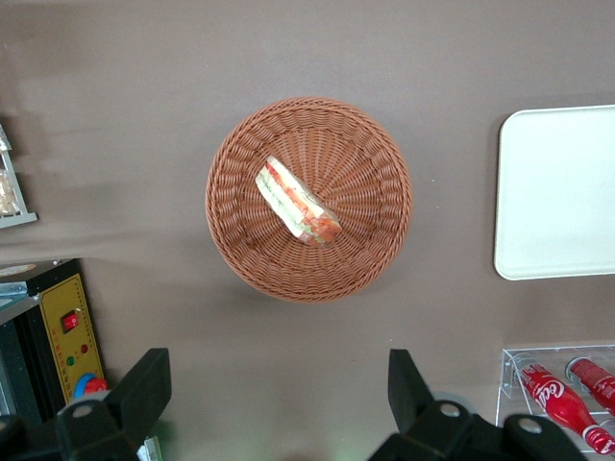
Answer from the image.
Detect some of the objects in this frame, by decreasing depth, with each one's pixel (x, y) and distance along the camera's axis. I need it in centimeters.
1. red soda bottle: [592, 377]; 60.1 cm
2. white rectangular tray: [555, 210]; 58.6 cm
3. grey metal rack: [23, 216]; 56.2 cm
4. clear plastic package: [9, 206]; 55.6 cm
5. round wicker basket: [342, 155]; 55.6 cm
6. red soda bottle: [562, 404]; 53.6 cm
7. black and yellow machine: [50, 357]; 50.7 cm
8. wrapped sandwich: [305, 216]; 46.2 cm

